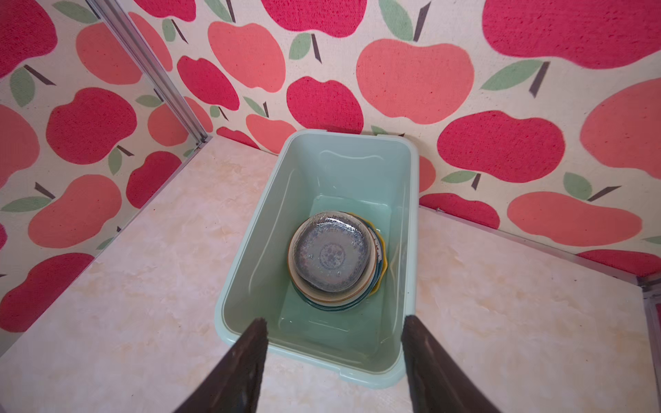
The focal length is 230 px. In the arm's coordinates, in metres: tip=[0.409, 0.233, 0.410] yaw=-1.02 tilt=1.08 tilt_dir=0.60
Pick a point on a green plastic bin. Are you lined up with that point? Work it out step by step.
Green plastic bin: at (257, 250)
Going straight down, the gripper lands at: (352, 359)
Error right in the image ≈ -0.143 m
Error up in the image ≈ 0.138 m
Image right, in the arm's axes = (cos(yaw), sin(yaw)) = (cos(-1.02), sin(-1.02)) = (0.523, -0.852)
Image up, in the arm's axes = (-sin(yaw), cos(yaw)) = (0.852, 0.523)
Move = error right · image right + error up · image up = -0.143 · (0.523, -0.852) + 0.138 · (0.852, 0.523) = (0.043, 0.194) m
Target = tip + move = (0.409, 0.233) + (0.043, 0.194) = (0.452, 0.427) m
Length of the move = √(0.043² + 0.194²) = 0.199 m
Lined up (within 0.02 m)? 0.199 ≥ 0.02, so no
